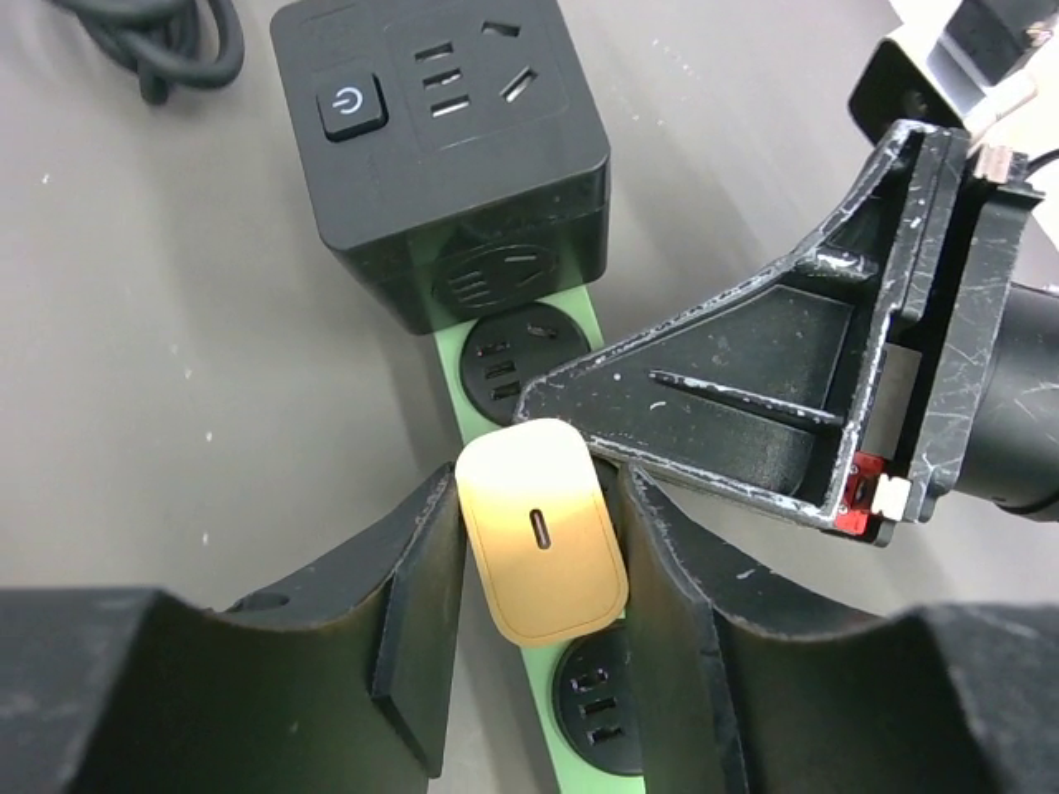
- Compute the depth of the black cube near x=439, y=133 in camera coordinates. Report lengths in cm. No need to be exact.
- 13 cm, roughly.
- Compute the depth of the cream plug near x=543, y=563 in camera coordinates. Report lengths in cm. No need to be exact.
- 12 cm, roughly.
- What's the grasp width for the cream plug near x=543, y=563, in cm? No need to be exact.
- Around 3 cm, I'd say.
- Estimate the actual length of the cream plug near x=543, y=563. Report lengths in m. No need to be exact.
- I'd put the cream plug near x=543, y=563 at 0.04 m.
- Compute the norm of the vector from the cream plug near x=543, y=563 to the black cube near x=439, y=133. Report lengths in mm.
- 90 mm
